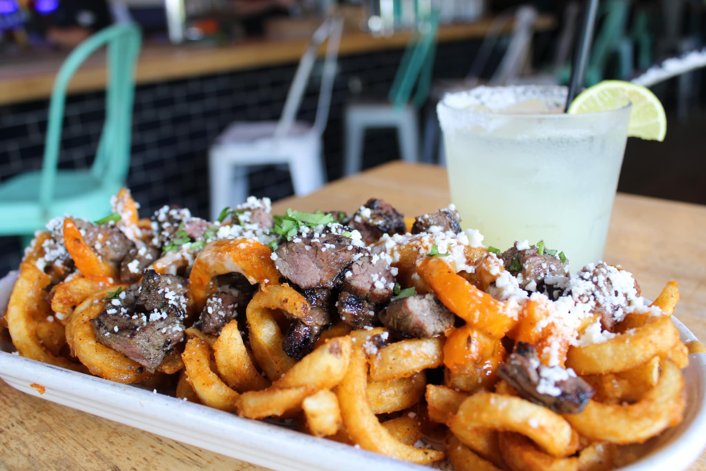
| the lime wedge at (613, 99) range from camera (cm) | 41 |
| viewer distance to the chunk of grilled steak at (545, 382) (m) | 0.27 |
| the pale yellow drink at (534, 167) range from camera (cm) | 40 |
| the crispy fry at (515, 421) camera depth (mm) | 269 |
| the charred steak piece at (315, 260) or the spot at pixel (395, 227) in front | charred steak piece at (315, 260) |
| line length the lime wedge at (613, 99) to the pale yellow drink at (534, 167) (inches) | 2 |
